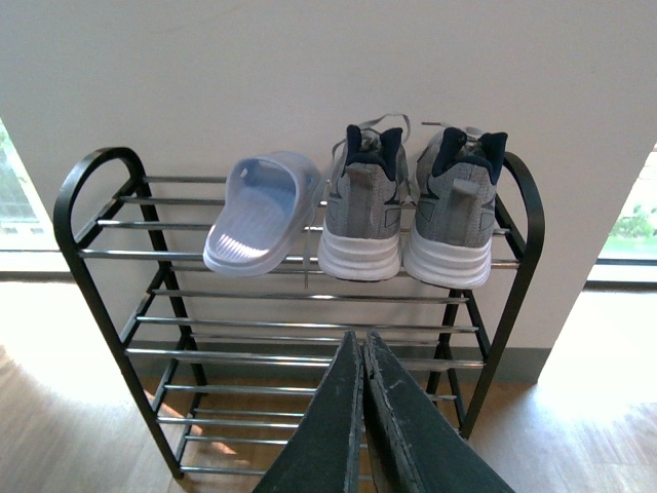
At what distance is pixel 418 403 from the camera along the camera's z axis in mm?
73

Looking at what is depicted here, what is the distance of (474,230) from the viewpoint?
30.2 centimetres

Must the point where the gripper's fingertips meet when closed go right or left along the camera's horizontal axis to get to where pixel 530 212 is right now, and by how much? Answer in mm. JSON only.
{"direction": "right", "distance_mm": 165}

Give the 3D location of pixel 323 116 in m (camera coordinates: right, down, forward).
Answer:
(-0.006, -0.163, 0.494)

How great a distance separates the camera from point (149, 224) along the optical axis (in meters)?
0.428

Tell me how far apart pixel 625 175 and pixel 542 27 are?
0.231 m

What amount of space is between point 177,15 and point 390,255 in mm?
352

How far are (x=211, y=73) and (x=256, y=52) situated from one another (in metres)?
0.059

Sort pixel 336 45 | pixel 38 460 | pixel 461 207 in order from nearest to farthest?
1. pixel 461 207
2. pixel 336 45
3. pixel 38 460

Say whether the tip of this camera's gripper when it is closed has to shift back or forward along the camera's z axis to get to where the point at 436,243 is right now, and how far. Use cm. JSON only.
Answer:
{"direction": "forward", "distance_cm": 21.3}

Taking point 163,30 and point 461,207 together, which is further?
point 163,30

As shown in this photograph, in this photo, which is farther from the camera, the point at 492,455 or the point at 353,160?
the point at 492,455

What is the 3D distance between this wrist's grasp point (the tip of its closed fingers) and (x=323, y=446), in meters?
0.039

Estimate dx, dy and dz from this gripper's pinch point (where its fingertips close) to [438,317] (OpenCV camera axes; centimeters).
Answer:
(18.1, 9.1, 60.0)

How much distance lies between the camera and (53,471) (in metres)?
0.712

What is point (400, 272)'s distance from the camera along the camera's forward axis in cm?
37.7

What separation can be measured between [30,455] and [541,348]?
0.964 meters

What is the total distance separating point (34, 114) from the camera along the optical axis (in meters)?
0.512

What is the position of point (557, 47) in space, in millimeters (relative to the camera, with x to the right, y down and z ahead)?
(250, -222, 442)

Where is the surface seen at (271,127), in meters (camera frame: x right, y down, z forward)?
(-0.071, -0.153, 0.506)

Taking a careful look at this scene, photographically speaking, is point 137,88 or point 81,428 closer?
point 137,88

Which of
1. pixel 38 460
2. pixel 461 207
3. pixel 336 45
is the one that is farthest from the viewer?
pixel 38 460

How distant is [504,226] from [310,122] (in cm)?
25.5

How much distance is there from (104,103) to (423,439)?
0.564 metres

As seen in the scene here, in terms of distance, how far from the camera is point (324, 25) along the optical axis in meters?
0.434

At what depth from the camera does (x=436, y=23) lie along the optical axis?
0.427 meters

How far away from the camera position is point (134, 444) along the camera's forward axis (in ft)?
2.471
